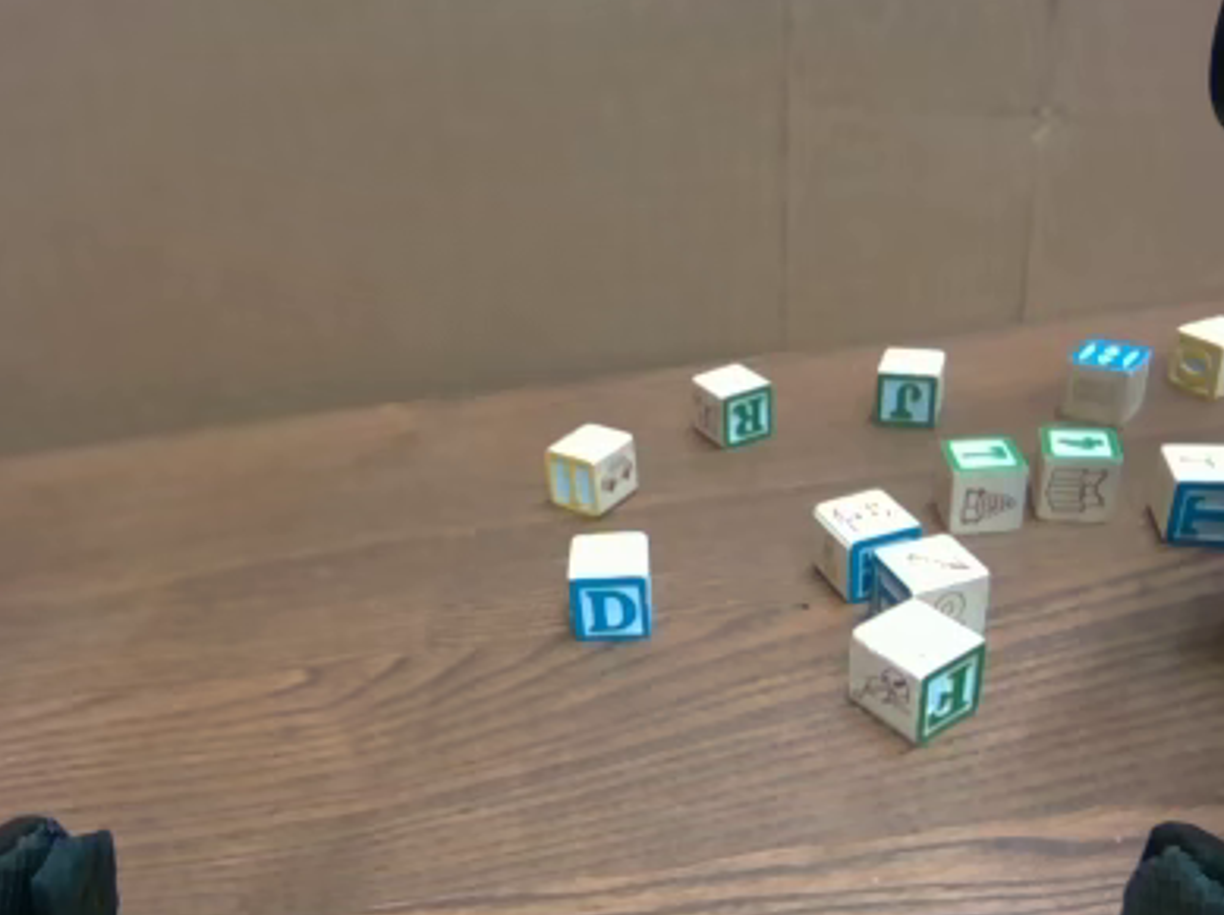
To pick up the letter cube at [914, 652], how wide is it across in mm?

Just about 47 millimeters.

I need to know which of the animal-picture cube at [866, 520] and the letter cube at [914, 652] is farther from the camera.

The animal-picture cube is farther.

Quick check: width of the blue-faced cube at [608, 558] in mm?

I'd put it at 29 millimeters.

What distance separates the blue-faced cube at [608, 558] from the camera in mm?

Estimated at 386 millimeters.

